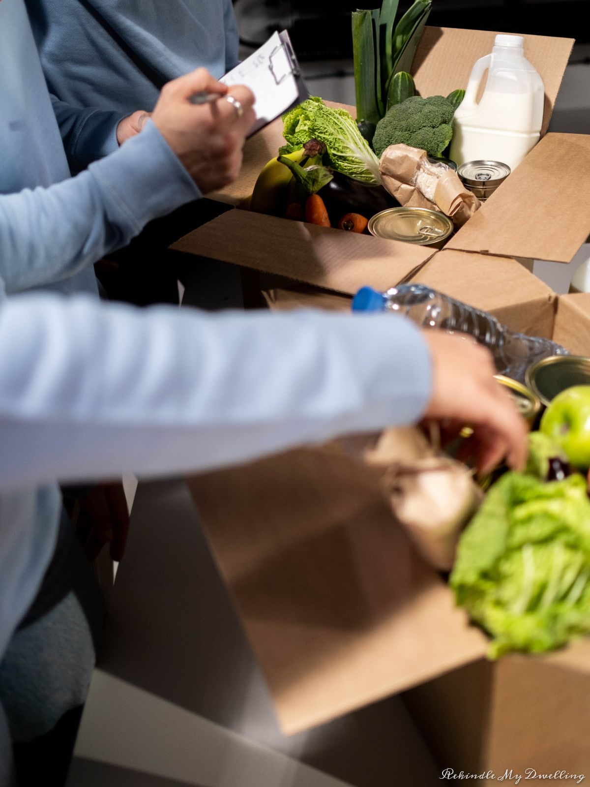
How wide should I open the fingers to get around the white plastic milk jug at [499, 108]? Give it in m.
Looks like 0.14 metres.
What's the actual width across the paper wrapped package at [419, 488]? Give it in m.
I'd put it at 0.08 metres.
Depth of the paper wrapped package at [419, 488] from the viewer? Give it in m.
I'd estimate 0.90 metres.
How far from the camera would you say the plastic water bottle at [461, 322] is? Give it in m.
About 1.18 metres from the camera.
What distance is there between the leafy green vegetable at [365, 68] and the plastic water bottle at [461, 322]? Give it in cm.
About 75 centimetres apart.
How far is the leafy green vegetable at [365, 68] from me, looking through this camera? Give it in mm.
Close to 1733 millimetres.
